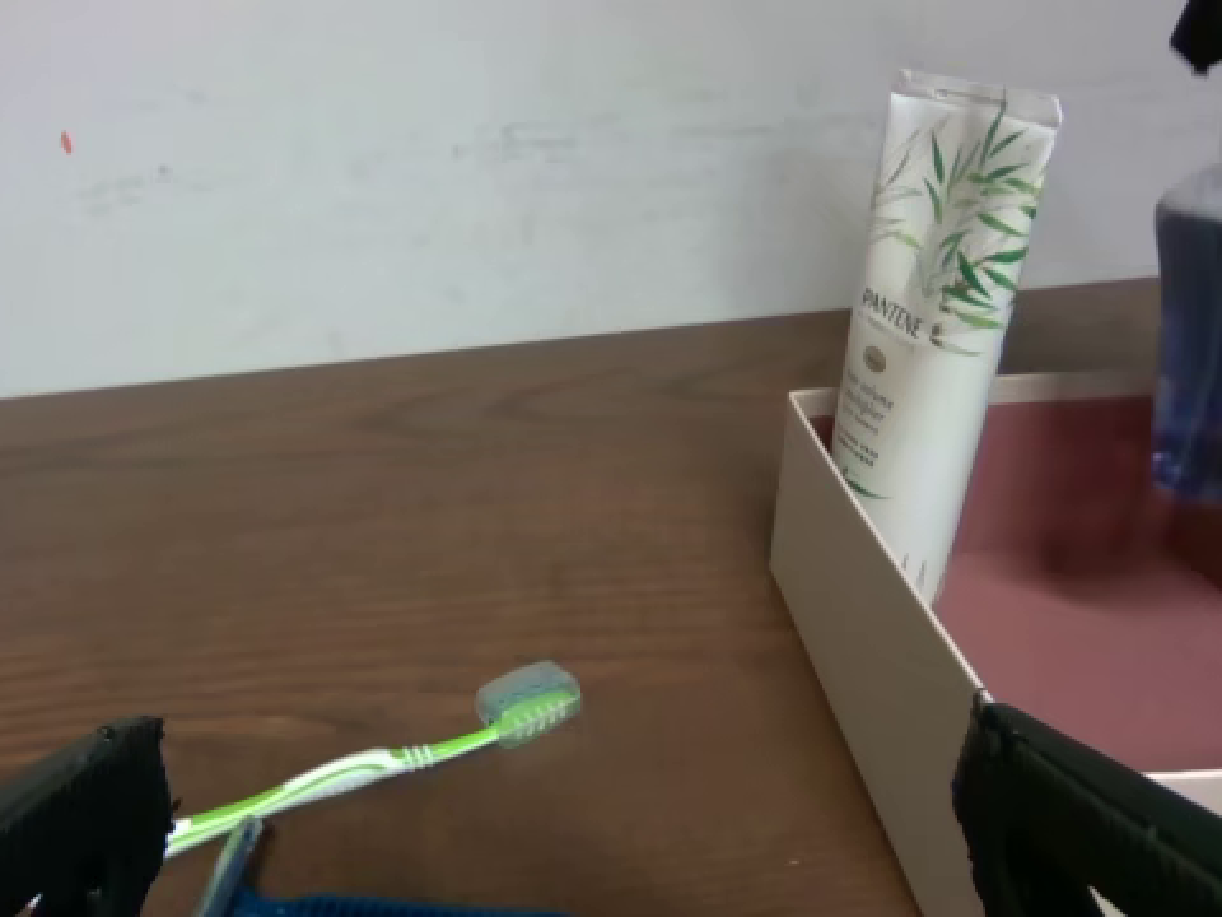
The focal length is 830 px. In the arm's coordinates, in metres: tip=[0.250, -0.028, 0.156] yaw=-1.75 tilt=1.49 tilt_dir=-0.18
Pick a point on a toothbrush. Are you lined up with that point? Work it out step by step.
Toothbrush: at (530, 699)
Spot straight below the gripper: below the image
Error right in the image ≈ -0.010 m
Error up in the image ≈ 0.162 m
Image right, in the arm's axes = (cos(yaw), sin(yaw)) = (cos(-1.75), sin(-1.75)) = (-0.178, -0.984)
Image up, in the arm's axes = (-sin(yaw), cos(yaw)) = (0.984, -0.178)
Move = error right × image right + error up × image up = -0.010 × (-0.178, -0.984) + 0.162 × (0.984, -0.178) = (0.161, -0.019) m
Goal = tip + move = (0.250, -0.028) + (0.161, -0.019) = (0.411, -0.047) m
Length of the move = √(0.161² + (-0.019)²) = 0.162 m
Lined up (within 0.02 m)? 0.162 ≥ 0.02, so no
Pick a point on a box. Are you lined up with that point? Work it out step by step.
Box: at (1141, 615)
Spot straight below the gripper: below the image
Error right in the image ≈ 0.249 m
Error up in the image ≈ 0.204 m
Image right, in the arm's axes = (cos(yaw), sin(yaw)) = (cos(-1.75), sin(-1.75)) = (-0.178, -0.984)
Image up, in the arm's axes = (-sin(yaw), cos(yaw)) = (0.984, -0.178)
Move = error right × image right + error up × image up = 0.249 × (-0.178, -0.984) + 0.204 × (0.984, -0.178) = (0.156, -0.281) m
Goal = tip + move = (0.250, -0.028) + (0.156, -0.281) = (0.406, -0.309) m
Length of the move = √(0.156² + (-0.281)²) = 0.321 m
Lined up (within 0.02 m)? 0.321 ≥ 0.02, so no
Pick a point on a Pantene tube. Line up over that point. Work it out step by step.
Pantene tube: at (966, 131)
Spot straight below the gripper: below the image
Error right in the image ≈ 0.126 m
Error up in the image ≈ 0.197 m
Image right, in the arm's axes = (cos(yaw), sin(yaw)) = (cos(-1.75), sin(-1.75)) = (-0.178, -0.984)
Image up, in the arm's axes = (-sin(yaw), cos(yaw)) = (0.984, -0.178)
Move = error right × image right + error up × image up = 0.126 × (-0.178, -0.984) + 0.197 × (0.984, -0.178) = (0.171, -0.159) m
Goal = tip + move = (0.250, -0.028) + (0.171, -0.159) = (0.421, -0.187) m
Length of the move = √(0.171² + (-0.159)²) = 0.233 m
Lined up before moving (within 0.02 m)? 0.233 ≥ 0.02, so no
